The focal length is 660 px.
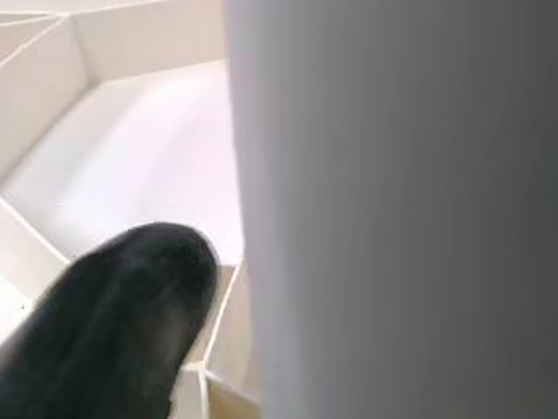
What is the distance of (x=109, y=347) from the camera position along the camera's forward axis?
6.9 centimetres

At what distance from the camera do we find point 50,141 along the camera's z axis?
27.5 centimetres

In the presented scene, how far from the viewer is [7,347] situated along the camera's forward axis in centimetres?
7.3

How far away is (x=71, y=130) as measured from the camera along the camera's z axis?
0.928ft

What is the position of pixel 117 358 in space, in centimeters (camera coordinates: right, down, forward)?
(-1.6, 1.5, 7.0)

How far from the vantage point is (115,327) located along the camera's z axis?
2.81 inches

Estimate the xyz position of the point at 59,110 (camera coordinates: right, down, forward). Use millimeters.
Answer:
(-94, -43, 288)

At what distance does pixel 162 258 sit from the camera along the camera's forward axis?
91 millimetres

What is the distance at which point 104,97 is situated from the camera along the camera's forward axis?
0.975 ft

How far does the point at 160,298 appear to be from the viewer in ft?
0.27

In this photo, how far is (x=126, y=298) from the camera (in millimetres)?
76

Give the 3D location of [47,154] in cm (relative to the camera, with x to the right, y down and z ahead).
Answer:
(-9.1, -2.2, 26.9)
